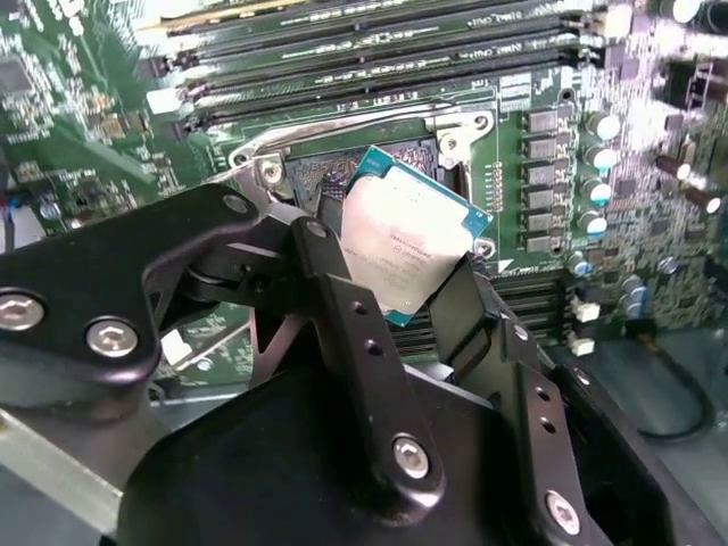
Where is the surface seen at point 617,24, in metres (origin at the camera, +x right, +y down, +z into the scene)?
(0.078, -0.075, 0.137)

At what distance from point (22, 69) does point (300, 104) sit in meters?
0.102

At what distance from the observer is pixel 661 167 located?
17.5 cm

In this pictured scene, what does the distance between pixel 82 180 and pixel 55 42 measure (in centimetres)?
5.1

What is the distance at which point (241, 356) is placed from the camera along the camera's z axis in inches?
9.23

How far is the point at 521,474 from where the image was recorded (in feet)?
0.232

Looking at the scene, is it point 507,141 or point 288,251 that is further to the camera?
point 507,141

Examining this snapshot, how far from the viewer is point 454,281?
148 mm

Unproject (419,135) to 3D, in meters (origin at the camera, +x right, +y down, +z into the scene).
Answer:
(0.022, -0.052, 0.172)

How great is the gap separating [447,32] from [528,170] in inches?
2.31

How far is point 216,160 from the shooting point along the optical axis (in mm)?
179

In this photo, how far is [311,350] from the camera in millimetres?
90

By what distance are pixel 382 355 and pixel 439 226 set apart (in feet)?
0.239

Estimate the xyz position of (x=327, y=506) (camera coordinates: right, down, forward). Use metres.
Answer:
(-0.005, 0.031, 0.058)

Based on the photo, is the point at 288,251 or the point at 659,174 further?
the point at 659,174

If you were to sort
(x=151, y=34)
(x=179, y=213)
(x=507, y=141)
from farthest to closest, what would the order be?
(x=507, y=141)
(x=151, y=34)
(x=179, y=213)

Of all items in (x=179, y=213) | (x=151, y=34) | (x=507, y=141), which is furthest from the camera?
(x=507, y=141)

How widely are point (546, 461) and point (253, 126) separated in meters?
0.148

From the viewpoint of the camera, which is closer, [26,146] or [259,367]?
[259,367]

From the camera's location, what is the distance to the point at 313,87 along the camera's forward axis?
0.531 feet

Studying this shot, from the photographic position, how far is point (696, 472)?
6.56 inches

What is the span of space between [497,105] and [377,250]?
0.075 m

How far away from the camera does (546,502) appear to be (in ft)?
0.217
